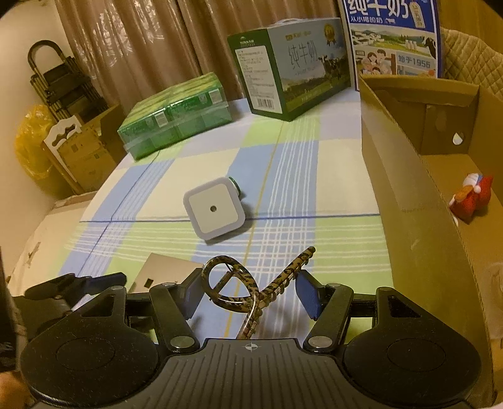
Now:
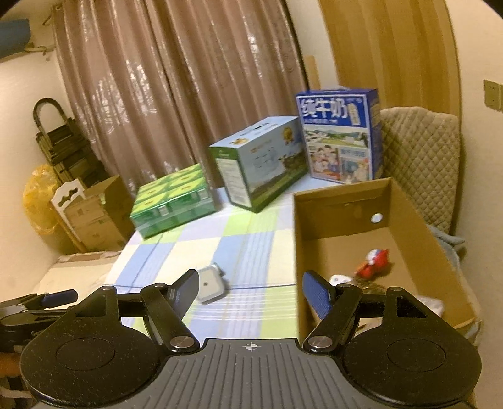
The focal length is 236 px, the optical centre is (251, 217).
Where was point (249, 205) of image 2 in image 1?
[279, 111]
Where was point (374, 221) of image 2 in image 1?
[454, 143]
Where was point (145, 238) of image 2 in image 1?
[136, 159]
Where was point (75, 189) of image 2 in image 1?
[72, 126]
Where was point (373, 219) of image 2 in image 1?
[454, 139]
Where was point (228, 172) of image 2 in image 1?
[252, 66]
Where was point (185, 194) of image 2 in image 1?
[191, 97]
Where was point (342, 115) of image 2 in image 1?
[401, 15]
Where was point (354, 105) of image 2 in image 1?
[417, 4]
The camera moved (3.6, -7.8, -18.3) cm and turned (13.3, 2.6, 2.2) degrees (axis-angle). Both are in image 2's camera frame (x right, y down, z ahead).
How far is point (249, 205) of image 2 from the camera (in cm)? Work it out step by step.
In image 1: (279, 111)
Lens distortion: too large to triangulate
Estimated depth ≈ 67.1 cm
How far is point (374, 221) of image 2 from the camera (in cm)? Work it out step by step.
In image 1: (454, 143)
Lens distortion: too large to triangulate
Estimated depth ≈ 47.7 cm
